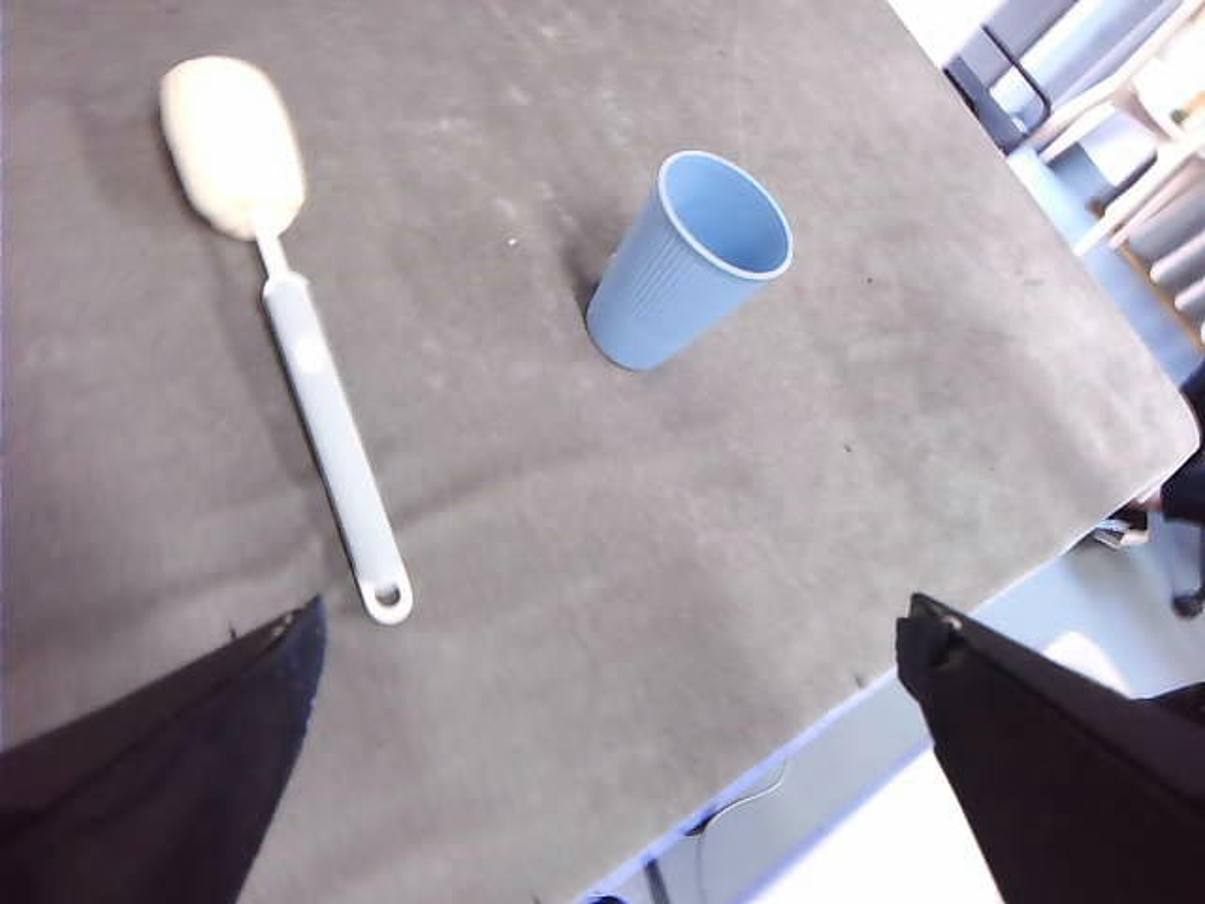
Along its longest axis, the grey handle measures 7 inches.
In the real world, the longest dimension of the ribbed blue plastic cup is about 5 inches.
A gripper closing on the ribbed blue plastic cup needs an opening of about 3 inches.
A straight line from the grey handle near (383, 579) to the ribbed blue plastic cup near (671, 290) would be 8 inches long.
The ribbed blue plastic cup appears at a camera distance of 17 inches.
